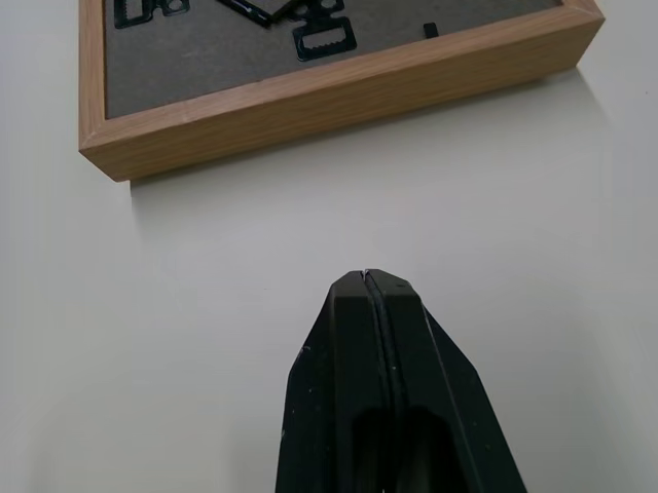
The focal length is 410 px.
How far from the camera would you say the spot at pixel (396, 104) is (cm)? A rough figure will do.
The depth is 15 cm.
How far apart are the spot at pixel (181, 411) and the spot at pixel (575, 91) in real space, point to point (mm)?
My estimate is 179 mm.
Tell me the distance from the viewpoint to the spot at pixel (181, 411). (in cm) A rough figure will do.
12 cm, roughly.
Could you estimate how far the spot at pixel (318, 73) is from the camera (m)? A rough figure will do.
It's roughly 0.14 m from the lens.
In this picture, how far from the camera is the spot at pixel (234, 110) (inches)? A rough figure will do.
Approximately 5 in.
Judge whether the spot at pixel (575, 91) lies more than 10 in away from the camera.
No.
